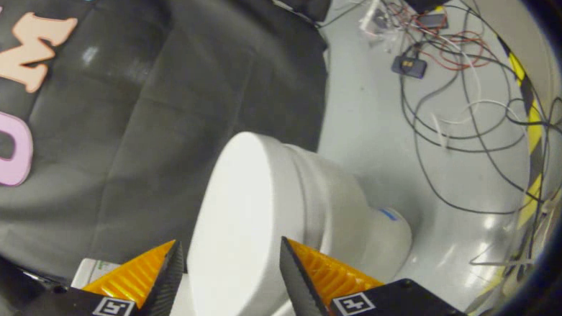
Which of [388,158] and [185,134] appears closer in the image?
[388,158]

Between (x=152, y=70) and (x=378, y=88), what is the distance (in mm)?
734

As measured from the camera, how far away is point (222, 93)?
2.535 ft

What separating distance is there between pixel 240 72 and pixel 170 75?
0.262m

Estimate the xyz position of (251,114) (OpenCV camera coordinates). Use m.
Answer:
(-0.103, -0.181, 0.828)

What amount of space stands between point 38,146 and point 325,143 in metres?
0.997

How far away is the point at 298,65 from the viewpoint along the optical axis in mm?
951

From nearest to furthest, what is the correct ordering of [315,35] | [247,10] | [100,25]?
[100,25] → [247,10] → [315,35]

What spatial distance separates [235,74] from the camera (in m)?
0.804

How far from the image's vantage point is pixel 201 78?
731 mm

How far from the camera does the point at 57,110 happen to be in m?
0.459

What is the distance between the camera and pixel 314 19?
110.2 cm

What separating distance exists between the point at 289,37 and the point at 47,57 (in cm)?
99.5

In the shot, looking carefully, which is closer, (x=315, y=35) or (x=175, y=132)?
(x=175, y=132)

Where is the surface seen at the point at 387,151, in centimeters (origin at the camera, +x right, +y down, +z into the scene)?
(29.5, -1.8, 60.3)

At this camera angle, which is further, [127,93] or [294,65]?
[294,65]

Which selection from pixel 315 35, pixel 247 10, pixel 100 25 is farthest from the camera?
pixel 315 35

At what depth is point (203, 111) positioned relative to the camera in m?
0.732

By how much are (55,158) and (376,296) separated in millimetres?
806

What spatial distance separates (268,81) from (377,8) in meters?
0.542

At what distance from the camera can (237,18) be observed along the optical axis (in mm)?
799

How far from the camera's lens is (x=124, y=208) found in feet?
1.901

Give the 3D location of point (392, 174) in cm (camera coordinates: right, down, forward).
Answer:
(29.4, 5.0, 56.7)
